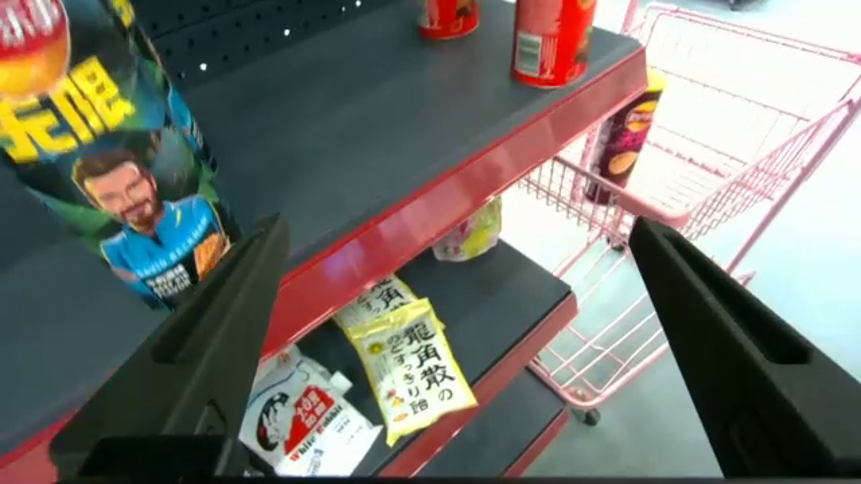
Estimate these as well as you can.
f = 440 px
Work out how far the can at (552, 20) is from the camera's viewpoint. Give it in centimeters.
about 34.1cm
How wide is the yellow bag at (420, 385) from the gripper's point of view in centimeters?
about 12.3cm
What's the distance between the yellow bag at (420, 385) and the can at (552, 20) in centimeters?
about 48.0cm
